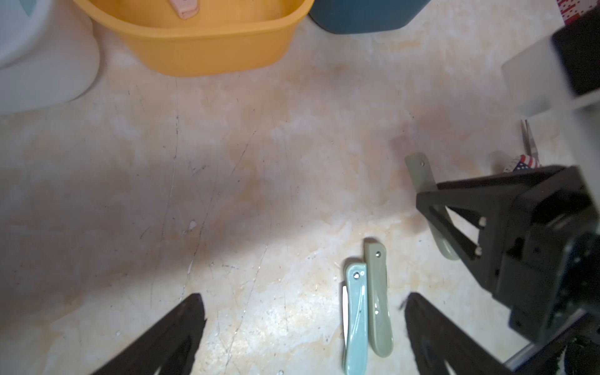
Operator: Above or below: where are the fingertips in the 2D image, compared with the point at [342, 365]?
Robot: above
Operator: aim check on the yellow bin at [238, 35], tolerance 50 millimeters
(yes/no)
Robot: no
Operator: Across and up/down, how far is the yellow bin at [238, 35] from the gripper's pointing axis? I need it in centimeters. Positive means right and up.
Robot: [-4.3, 10.9]
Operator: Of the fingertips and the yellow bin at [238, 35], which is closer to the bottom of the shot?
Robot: the fingertips
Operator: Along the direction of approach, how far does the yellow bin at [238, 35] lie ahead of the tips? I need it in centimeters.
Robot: 10.8
